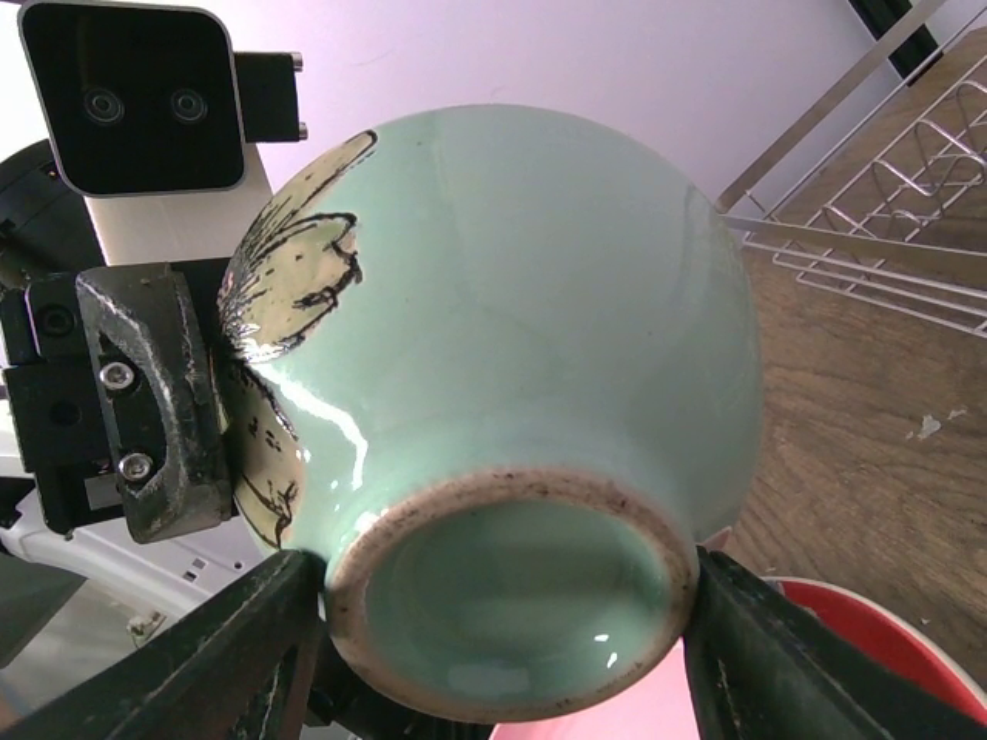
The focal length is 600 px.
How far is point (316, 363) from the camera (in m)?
0.08
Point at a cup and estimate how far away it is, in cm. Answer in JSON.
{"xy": [488, 370], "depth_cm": 7.9}
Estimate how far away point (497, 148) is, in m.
0.09
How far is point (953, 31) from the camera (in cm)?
60.3
